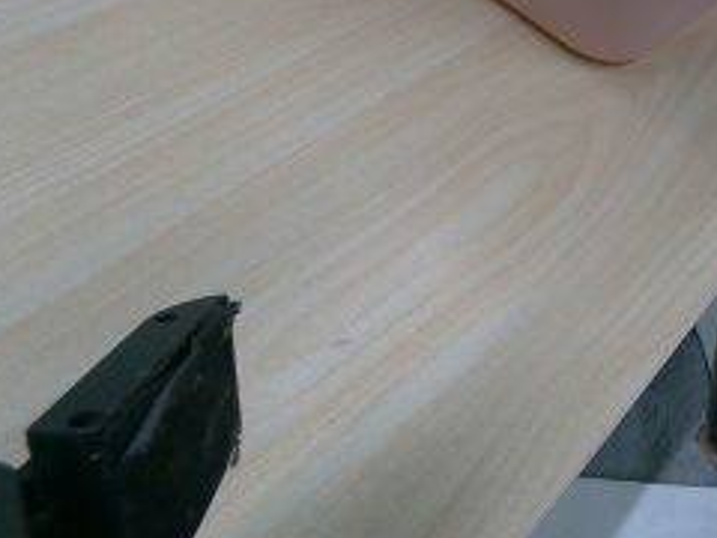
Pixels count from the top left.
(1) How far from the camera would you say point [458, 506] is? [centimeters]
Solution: 13.1 cm.
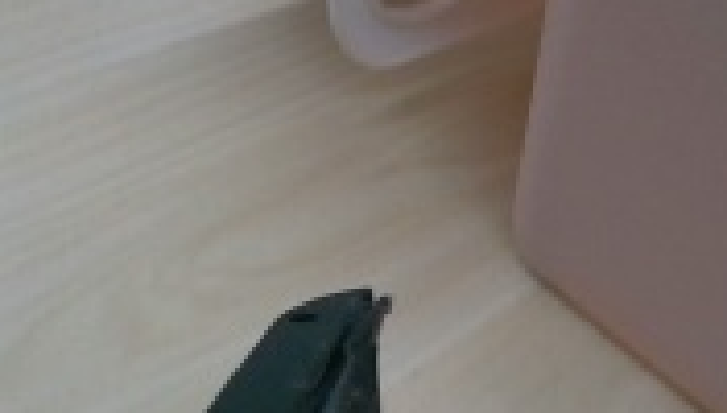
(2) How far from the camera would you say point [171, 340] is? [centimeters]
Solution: 25.0 cm.
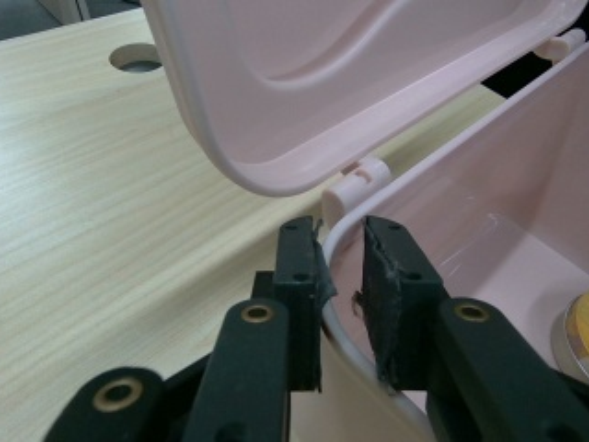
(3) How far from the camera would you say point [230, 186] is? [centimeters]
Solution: 27.7 cm.
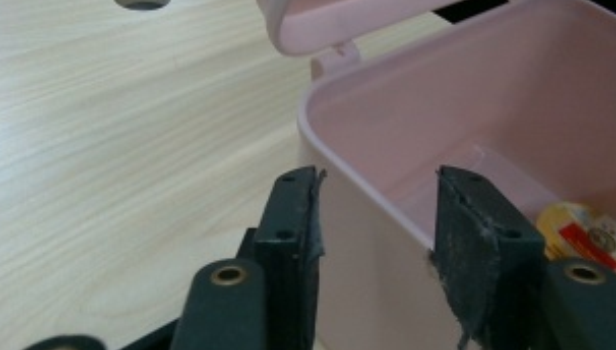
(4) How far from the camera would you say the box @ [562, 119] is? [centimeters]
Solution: 28.4 cm.
